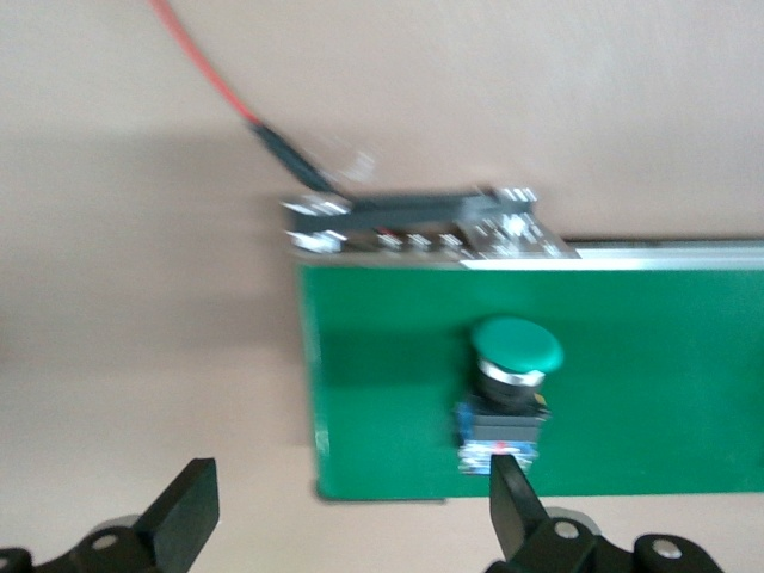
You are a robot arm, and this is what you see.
1. How far is the green-capped button at x=521, y=346 from where the picture was taken?
21.8 centimeters
2. What is the maximum extent of the green-capped button at x=521, y=346?
4.3 centimeters
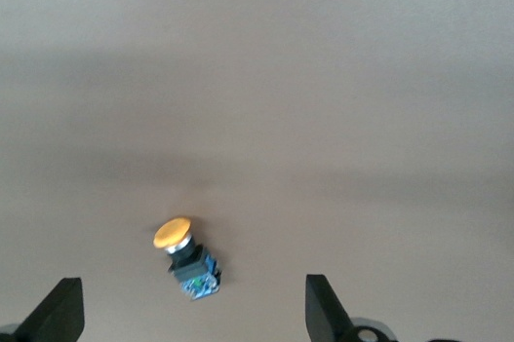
3. How far is the yellow button at x=175, y=230 from where the picture was taken?
36.2 centimeters
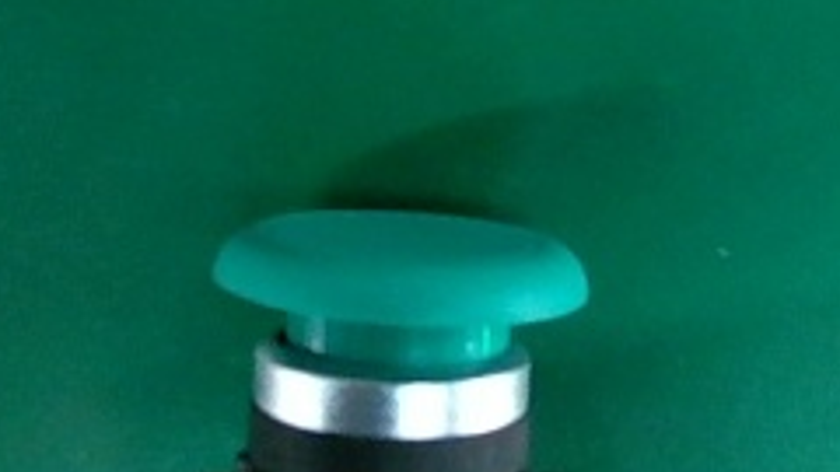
4. How far is the green-capped button at x=404, y=291 from where the picture was taken?
14.1 centimeters
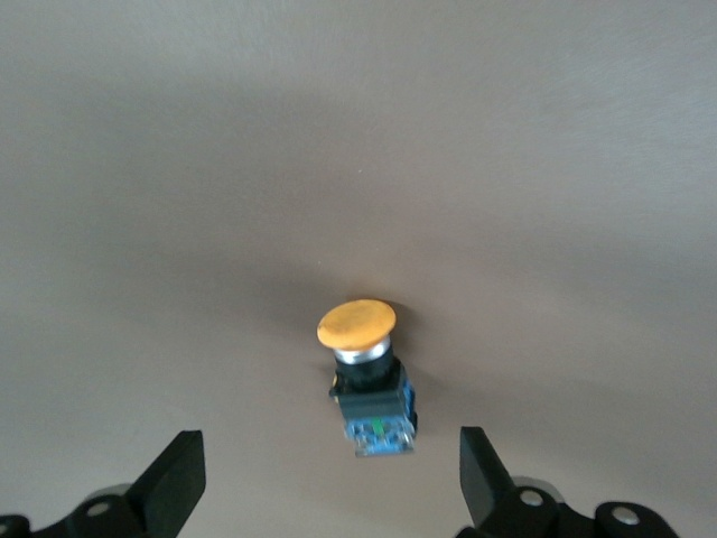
5. How far is the yellow button at x=356, y=324 from where the picture was taken?
21.0 centimeters
